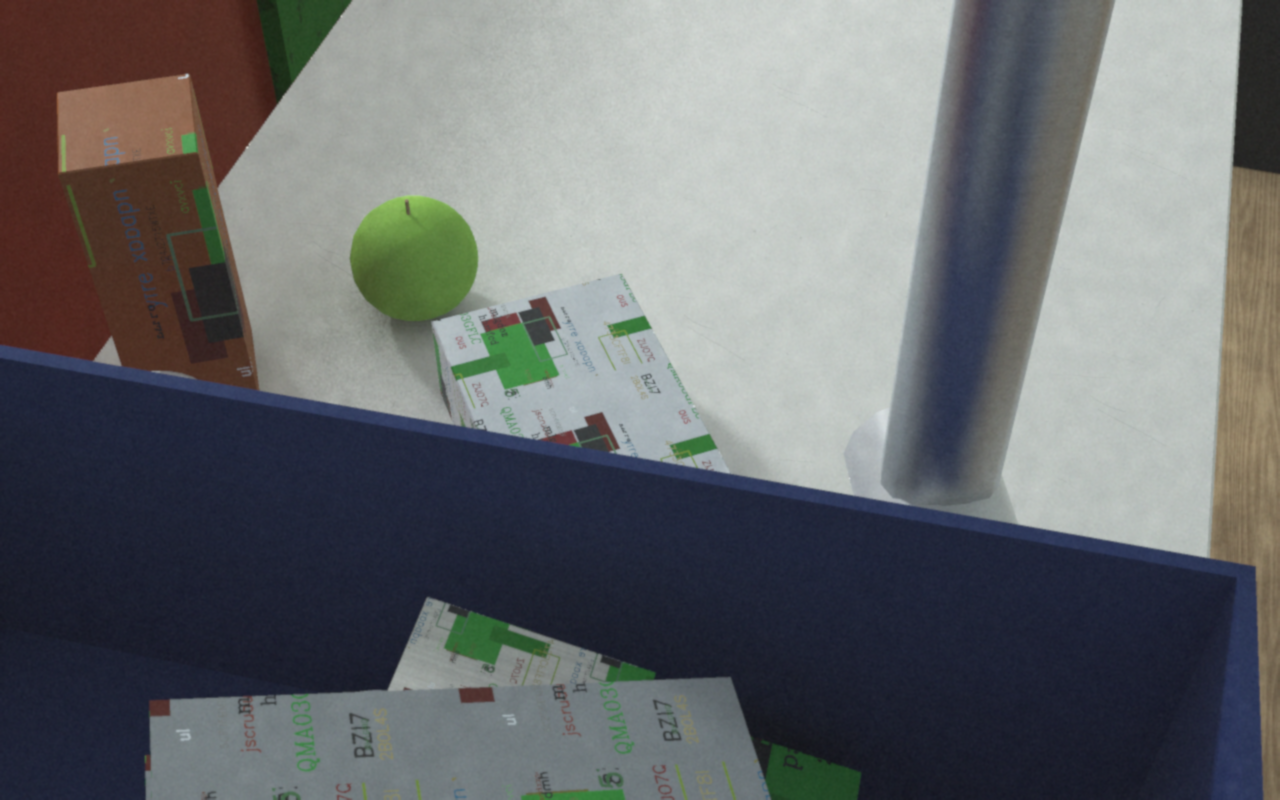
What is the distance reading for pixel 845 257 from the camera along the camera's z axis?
1053 mm

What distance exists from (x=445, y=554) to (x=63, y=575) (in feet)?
0.71

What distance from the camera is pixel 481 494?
67.4 centimetres

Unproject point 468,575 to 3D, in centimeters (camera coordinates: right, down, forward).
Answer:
(-7.6, 7.8, 71.9)

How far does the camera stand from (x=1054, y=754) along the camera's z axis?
716mm

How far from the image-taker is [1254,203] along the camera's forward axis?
2476mm

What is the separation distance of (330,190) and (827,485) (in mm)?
408

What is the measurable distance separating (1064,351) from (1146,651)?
0.37m

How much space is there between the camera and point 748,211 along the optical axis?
108.4cm

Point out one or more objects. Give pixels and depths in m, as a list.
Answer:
- box (155, 229): 0.847 m

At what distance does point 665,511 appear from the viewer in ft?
2.15

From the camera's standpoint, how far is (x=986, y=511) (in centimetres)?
75.1

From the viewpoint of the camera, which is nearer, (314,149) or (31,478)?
(31,478)

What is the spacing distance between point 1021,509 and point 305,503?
413mm

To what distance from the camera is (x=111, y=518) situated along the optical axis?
2.467 ft

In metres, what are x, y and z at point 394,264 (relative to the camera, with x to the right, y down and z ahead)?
(-0.145, -0.080, 0.961)

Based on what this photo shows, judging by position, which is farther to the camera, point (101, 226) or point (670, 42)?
point (670, 42)

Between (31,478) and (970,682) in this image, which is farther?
(31,478)
